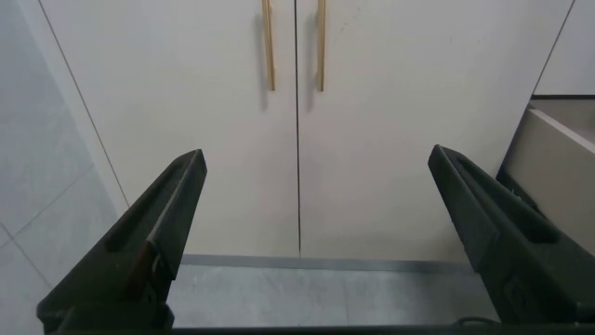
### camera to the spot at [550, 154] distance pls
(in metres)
0.482

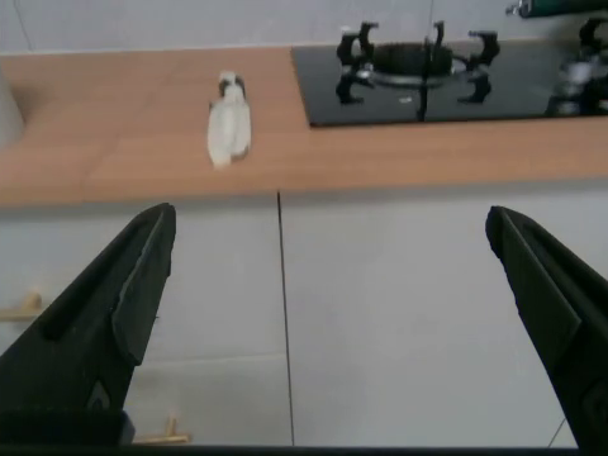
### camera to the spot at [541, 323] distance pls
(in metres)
0.099

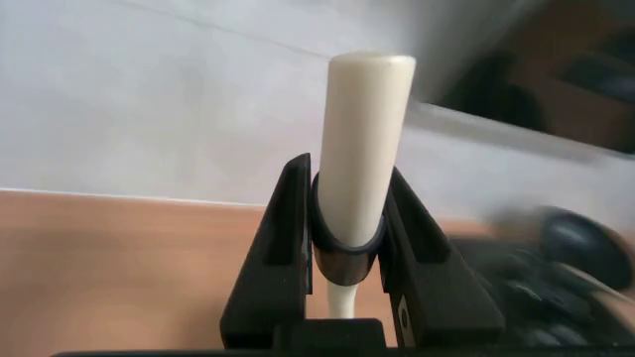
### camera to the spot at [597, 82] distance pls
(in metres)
0.645

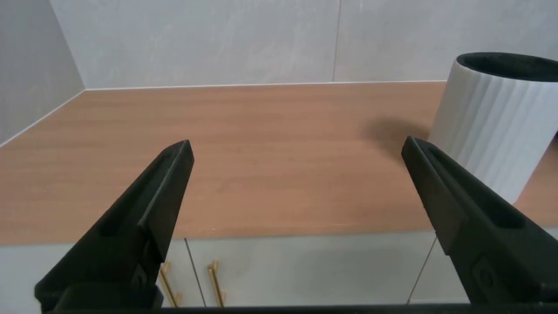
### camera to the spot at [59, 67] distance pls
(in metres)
0.732

